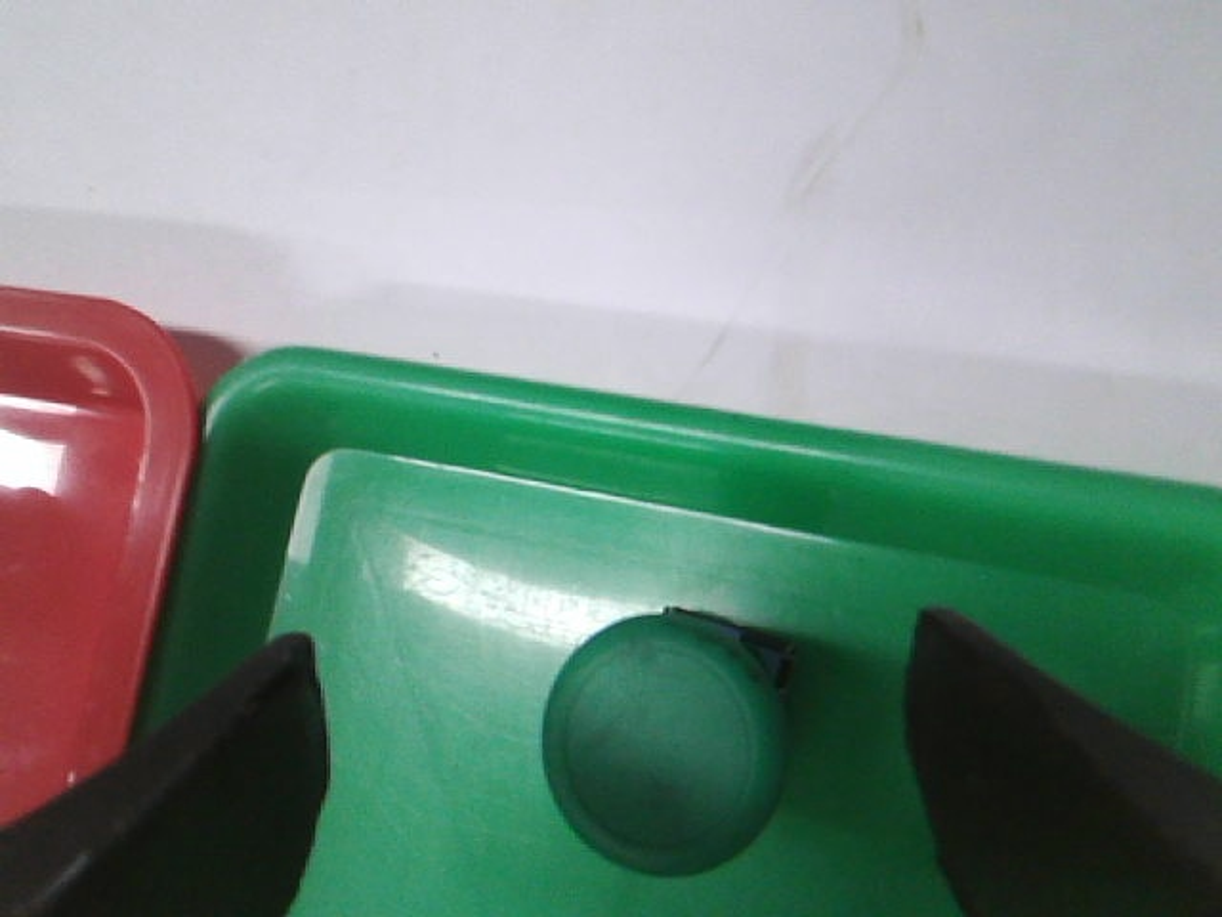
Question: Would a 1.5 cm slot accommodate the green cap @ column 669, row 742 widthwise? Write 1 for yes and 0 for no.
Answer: 0

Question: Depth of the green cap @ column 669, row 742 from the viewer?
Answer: 14.5 cm

